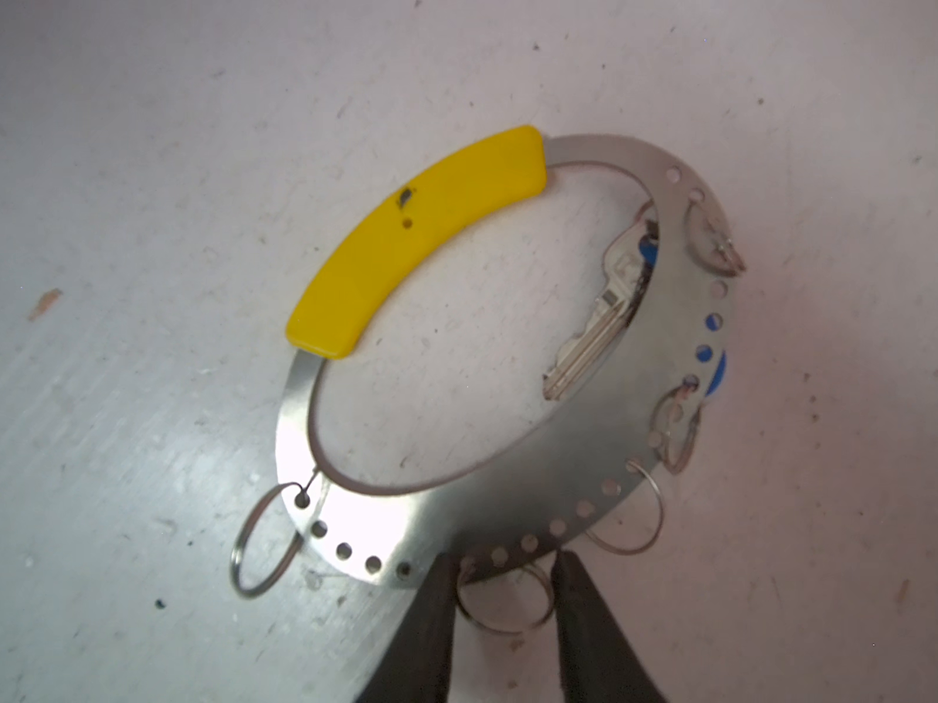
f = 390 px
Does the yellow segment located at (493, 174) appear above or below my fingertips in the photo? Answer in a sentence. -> The yellow segment located at (493, 174) appears above the fingertips in the photo.
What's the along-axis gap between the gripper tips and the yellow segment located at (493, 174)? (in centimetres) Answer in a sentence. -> Looking down the gripper's axis, the fingertips are behind the yellow segment located at (493, 174) by 5 cm.
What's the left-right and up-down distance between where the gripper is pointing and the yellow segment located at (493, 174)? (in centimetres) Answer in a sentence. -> For the TCP to aim directly at the yellow segment located at (493, 174), the required in-plane correction is 0 cm to the left and 8 cm up.
